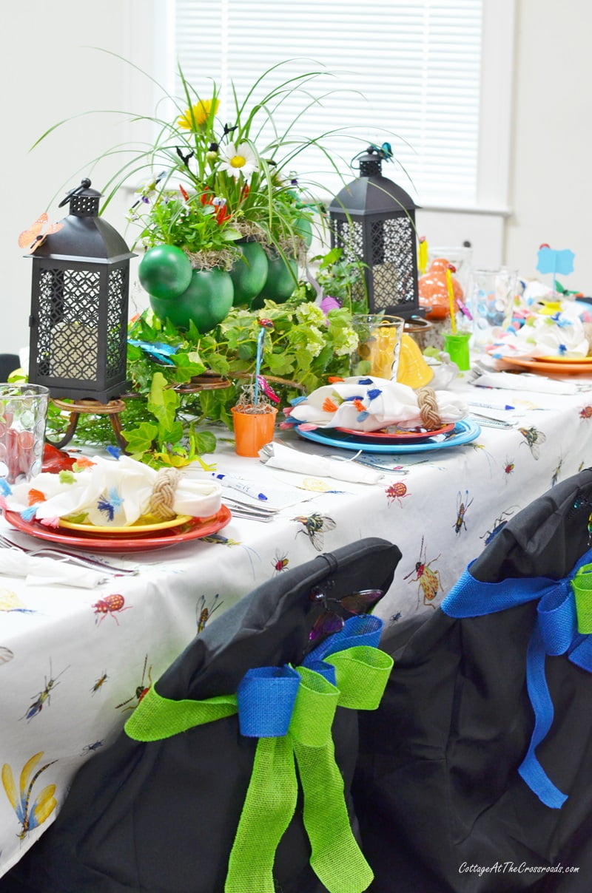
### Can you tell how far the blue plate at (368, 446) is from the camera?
approx. 2281 millimetres

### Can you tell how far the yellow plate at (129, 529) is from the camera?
approx. 1877 millimetres

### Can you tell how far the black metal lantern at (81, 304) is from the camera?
approx. 2149 millimetres

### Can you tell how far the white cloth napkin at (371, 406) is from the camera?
approx. 2304 millimetres

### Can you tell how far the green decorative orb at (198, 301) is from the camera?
approx. 2305 millimetres

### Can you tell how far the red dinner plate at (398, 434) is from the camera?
approx. 2324 millimetres

